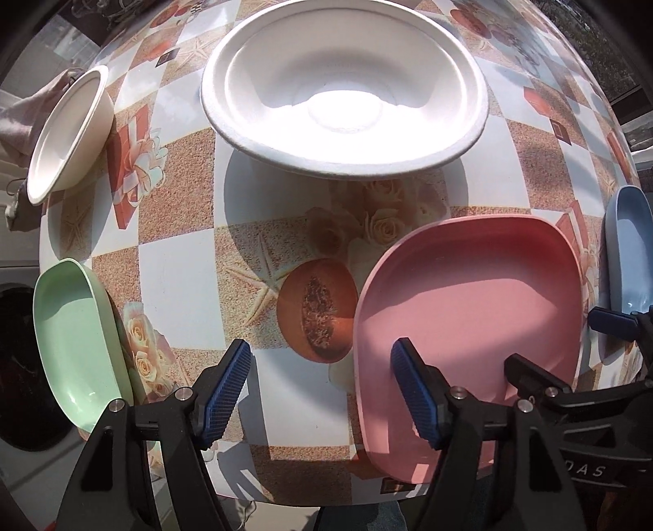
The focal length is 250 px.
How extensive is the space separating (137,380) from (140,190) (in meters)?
0.120

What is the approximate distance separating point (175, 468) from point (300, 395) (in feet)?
0.255

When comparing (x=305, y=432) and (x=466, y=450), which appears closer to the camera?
(x=466, y=450)

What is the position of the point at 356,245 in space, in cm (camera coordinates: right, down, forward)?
(1.7, -1.5, 11.2)

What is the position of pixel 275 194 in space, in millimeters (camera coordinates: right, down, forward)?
(-21, -40, 114)

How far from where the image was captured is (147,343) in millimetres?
118

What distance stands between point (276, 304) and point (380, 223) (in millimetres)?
61

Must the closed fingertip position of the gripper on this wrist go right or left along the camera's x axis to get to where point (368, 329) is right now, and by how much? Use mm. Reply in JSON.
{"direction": "right", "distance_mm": 22}

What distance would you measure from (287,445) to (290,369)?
4.8cm

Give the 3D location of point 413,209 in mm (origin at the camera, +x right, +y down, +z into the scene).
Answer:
(44, -33, 110)

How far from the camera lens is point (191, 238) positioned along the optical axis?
11.6 cm

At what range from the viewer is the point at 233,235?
11.5 centimetres

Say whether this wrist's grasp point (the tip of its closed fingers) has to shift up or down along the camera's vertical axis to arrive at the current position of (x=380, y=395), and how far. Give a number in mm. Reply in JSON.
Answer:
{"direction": "down", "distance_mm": 20}

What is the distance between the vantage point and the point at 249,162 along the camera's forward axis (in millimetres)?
114

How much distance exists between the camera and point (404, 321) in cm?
11.1

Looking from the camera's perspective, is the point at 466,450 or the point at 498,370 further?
the point at 498,370

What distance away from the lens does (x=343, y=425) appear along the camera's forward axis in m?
0.113

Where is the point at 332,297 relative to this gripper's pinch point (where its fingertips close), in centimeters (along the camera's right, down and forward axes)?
(0.6, -2.6, -1.7)

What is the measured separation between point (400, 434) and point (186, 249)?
0.147 m

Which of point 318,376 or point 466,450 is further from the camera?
point 318,376

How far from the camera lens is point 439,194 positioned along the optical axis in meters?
0.109

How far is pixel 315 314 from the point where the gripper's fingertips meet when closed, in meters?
0.025

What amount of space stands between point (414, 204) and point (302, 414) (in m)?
0.117

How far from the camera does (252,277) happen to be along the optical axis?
114 millimetres

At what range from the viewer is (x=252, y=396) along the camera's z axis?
0.116 metres
